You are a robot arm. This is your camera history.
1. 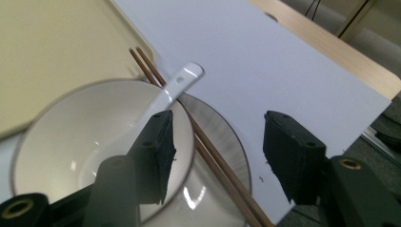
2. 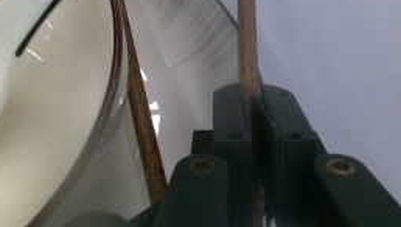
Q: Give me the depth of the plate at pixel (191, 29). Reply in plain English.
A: 14.1 centimeters or so.
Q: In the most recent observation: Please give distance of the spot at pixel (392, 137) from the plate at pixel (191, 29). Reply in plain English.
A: Roughly 10.5 centimeters.
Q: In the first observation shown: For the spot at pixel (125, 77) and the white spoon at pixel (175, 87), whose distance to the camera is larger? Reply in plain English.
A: The farther one is the spot at pixel (125, 77).
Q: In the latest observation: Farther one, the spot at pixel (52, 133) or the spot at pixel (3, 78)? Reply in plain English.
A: The spot at pixel (52, 133) is the farther one.
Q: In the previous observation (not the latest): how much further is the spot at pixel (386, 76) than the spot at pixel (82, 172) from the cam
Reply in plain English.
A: Roughly 17.4 centimeters farther from the camera.
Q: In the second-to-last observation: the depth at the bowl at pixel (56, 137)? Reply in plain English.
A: It's about 14.9 centimeters away.
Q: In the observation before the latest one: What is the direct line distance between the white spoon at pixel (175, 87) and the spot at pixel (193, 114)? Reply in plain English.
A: Approximately 5.7 centimeters.
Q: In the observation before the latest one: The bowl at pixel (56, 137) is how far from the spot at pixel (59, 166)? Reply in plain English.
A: Somewhere around 2.1 centimeters.
